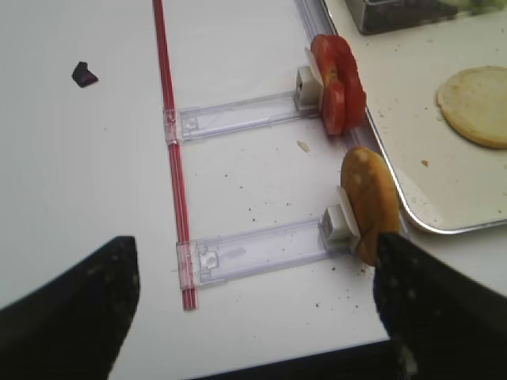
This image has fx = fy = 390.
| jaw alignment to the tomato slices at 340,83 (inches) | right 2.9, then up 0.8 |
| lateral gap from the fingertips to the red strip at 170,151 (inches) | left 3.1 |
| the tomato slices at 340,83 offset from the gripper tips along pointing direction (inches) | 9.1 |
| the red strip at 170,151 forward separation from the fingertips along the gripper's pointing direction (inches) | 10.0 |
